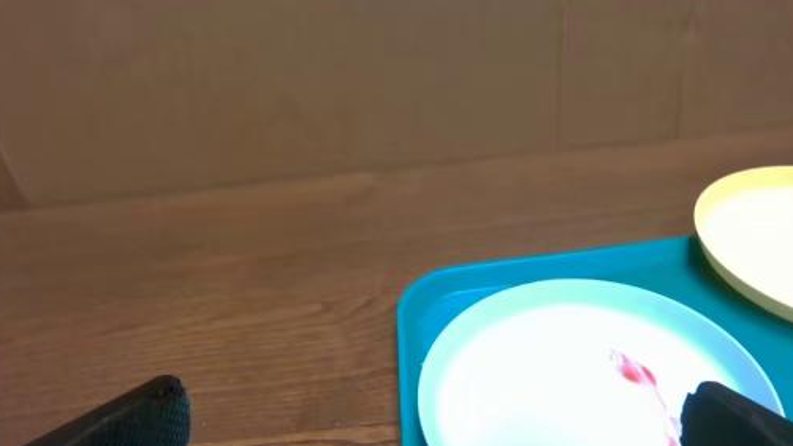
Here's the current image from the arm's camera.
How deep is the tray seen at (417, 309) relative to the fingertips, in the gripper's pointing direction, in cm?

roughly 23.5 centimeters

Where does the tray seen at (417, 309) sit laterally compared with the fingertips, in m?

left 0.016 meters

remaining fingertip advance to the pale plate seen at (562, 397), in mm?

roughly 148 millimeters

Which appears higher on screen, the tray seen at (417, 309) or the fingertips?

the tray seen at (417, 309)

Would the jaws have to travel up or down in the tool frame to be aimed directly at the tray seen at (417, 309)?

down

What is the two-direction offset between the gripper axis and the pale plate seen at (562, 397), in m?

right 0.071 meters and down 0.146 meters

